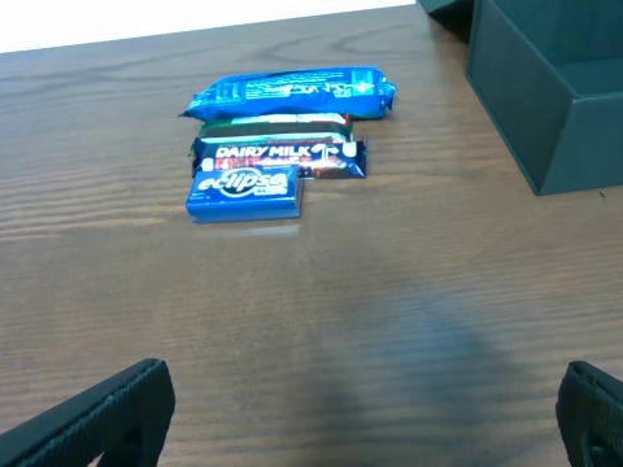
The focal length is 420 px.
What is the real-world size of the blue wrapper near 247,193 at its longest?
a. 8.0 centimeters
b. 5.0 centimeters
a
